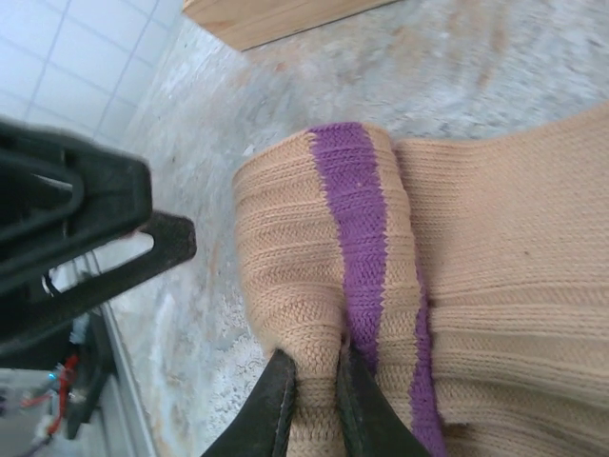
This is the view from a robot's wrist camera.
what is distance of the point at x=383, y=292 to the camera
[meters]

0.087 m.

Looking at this photo, what's the depth of the point at x=319, y=225 in meters?

0.094 m.

I'd like to know the distance between the point at x=319, y=225 and the point at x=383, y=292. [meters]

0.023 m.

how far is the point at x=69, y=245 from the point at x=265, y=161 in real life
[meters]

0.050 m.

Which one's further back, the point at x=69, y=245 or the point at x=265, y=161?

The point at x=265, y=161.

Estimate the real-world distance between the point at x=333, y=174 and the point at x=371, y=157. [meters]

0.011 m.

